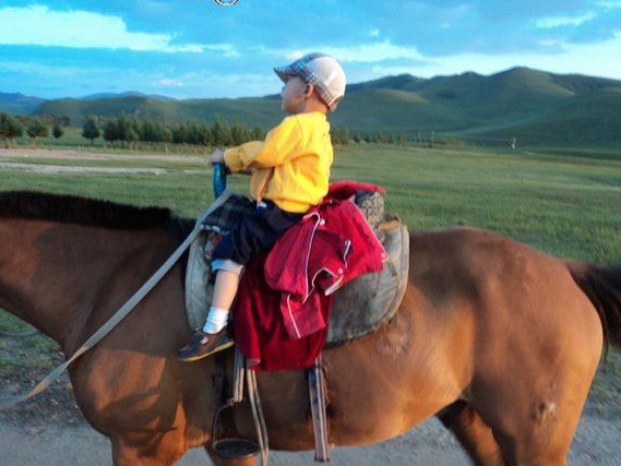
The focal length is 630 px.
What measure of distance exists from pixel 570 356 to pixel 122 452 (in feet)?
7.08

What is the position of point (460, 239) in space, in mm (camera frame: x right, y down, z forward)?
(749, 33, 3159)

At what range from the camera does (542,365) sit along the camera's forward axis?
293cm

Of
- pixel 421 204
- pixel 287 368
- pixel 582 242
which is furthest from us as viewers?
pixel 421 204

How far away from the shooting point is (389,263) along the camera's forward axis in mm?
2947

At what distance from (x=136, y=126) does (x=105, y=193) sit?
45.6 metres

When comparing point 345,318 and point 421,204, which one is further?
point 421,204

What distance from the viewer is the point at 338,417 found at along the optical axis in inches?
115

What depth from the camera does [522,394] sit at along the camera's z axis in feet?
9.56

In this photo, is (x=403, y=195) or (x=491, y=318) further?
(x=403, y=195)

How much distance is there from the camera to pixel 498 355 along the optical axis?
2.93 m

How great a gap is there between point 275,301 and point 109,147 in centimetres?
5707

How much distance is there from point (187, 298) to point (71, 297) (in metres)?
0.69

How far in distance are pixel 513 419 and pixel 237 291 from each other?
1.42 m

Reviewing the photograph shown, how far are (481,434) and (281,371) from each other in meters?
1.38

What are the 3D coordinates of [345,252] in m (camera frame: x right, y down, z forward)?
(0.16, 0.09, 2.85)

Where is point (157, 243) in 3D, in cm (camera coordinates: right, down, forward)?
(-78, 6, 325)

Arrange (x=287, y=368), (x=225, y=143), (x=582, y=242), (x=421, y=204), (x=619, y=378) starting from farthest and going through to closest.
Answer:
(x=225, y=143) → (x=421, y=204) → (x=582, y=242) → (x=619, y=378) → (x=287, y=368)

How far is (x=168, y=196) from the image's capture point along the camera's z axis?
18487 mm

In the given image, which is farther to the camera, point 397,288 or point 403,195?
point 403,195

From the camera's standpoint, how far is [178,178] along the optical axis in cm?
2656

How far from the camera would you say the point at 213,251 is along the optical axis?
2933 mm

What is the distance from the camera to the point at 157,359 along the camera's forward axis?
289 centimetres
